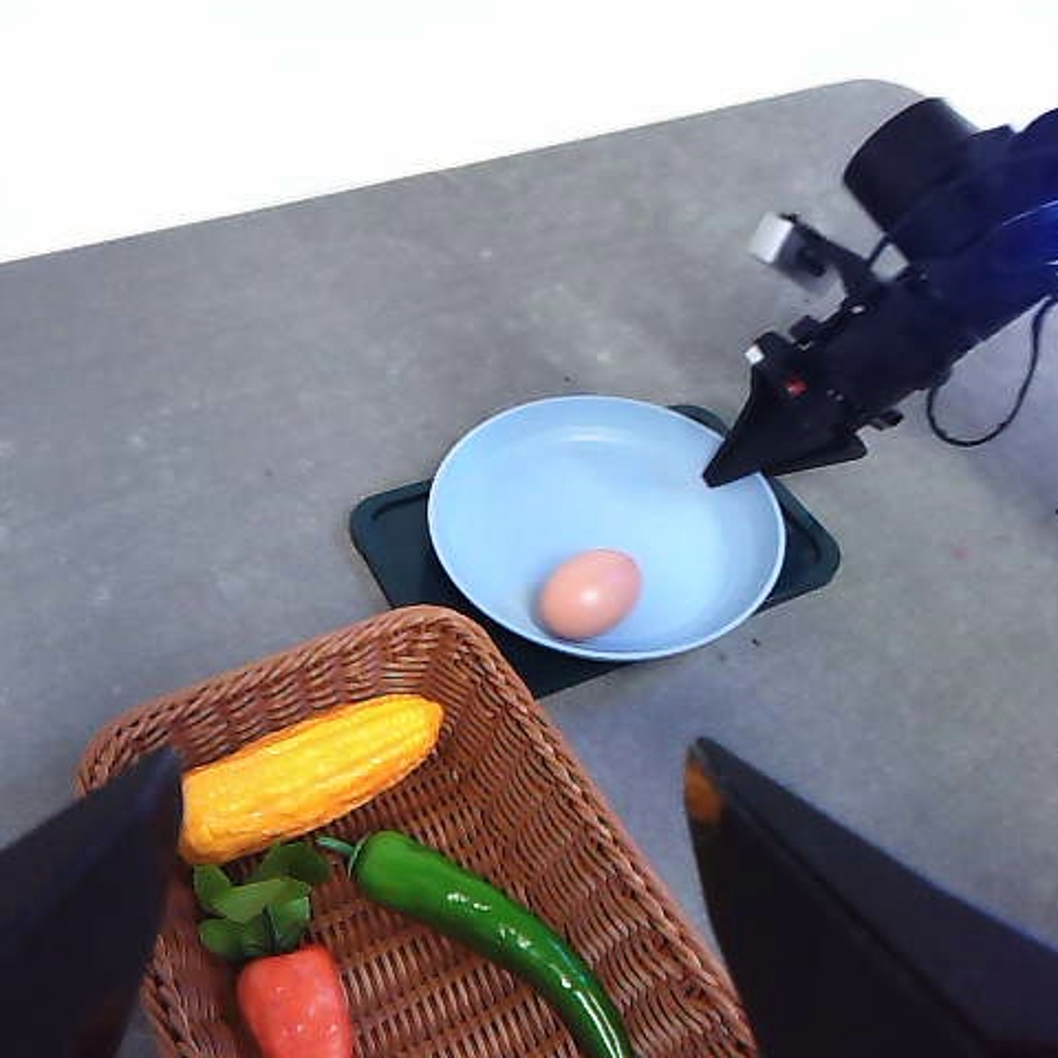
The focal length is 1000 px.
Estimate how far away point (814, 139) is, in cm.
100.8
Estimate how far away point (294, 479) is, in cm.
64.2
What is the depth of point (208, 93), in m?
0.759
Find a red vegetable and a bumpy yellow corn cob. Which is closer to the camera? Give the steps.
Red vegetable: at (294, 1003), depth ≈ 38.2 cm
Bumpy yellow corn cob: at (307, 772), depth ≈ 44.0 cm
Comparison: 38.2 < 44.0
Answer: red vegetable
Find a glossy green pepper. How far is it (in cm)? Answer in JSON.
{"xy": [477, 929], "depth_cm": 41.8}
